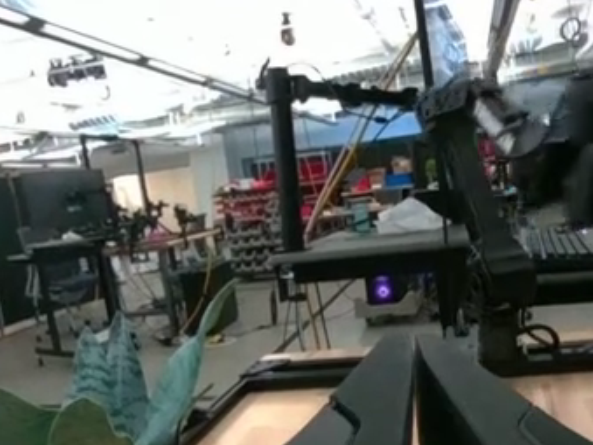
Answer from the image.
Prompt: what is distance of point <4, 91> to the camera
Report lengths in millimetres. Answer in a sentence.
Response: The estimated depth of point <4, 91> from the camera is 5141 millimetres.

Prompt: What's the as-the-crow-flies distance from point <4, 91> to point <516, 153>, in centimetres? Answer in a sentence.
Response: Going straight from point <4, 91> to point <516, 153> covers 539.9 centimetres.

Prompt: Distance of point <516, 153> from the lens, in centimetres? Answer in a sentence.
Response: Looking through the camera, point <516, 153> is about 56.4 centimetres away.

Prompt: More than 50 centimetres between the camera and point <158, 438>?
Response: No.

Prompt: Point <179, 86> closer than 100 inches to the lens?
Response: No.

